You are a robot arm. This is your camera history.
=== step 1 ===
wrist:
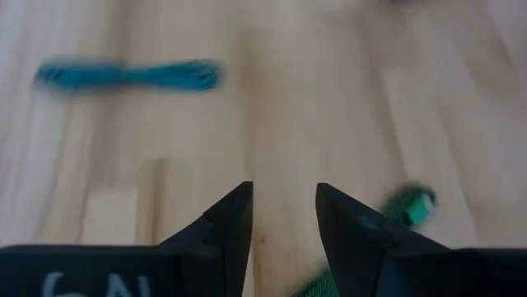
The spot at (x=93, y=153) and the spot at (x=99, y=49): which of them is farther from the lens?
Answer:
The spot at (x=99, y=49).
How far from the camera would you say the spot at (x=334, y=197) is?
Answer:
90 millimeters.
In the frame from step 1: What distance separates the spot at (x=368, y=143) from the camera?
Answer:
238 millimeters.
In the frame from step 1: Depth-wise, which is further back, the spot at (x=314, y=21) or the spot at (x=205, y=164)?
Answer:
The spot at (x=314, y=21).
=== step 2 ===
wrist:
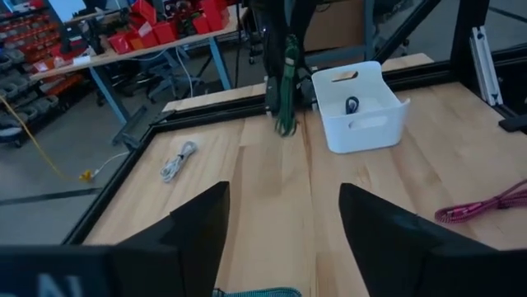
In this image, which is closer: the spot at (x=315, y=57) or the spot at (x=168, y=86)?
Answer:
The spot at (x=315, y=57).
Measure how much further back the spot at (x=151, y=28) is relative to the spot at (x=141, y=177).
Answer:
1440 millimeters.
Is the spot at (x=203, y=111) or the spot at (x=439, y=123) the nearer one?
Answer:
The spot at (x=439, y=123).
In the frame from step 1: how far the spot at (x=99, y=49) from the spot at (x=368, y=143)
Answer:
282 millimeters.
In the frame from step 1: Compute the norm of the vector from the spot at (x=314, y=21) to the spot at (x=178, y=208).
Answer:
232 millimeters.
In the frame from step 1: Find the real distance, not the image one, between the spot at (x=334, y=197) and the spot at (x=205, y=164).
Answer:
160 millimeters.
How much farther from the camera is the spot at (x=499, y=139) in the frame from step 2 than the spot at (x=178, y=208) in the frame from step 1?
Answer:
194 millimeters.
